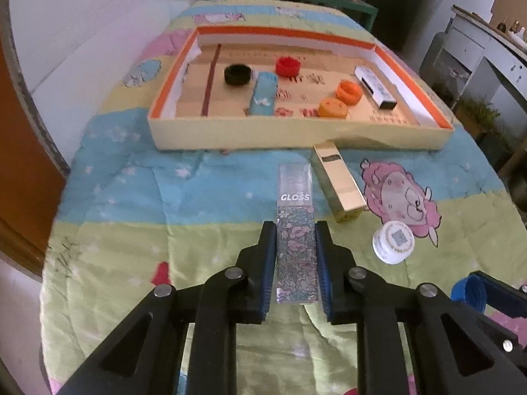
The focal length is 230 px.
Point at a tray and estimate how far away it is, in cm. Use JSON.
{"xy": [299, 136], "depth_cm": 18.3}
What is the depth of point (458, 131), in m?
0.29
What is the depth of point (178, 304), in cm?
6.5
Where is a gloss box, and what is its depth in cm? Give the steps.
Pixel: (296, 233)
Edge pixels: (277, 233), (315, 232)
Apparent span = √((315 − 277)² + (233 − 232)²) = 38 px
Actual span ≈ 1.9 cm
Distance from the camera = focal length × actual span ÷ apparent span = 230 × 1.9 ÷ 38 = 11.5 cm
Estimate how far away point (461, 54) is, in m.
1.03
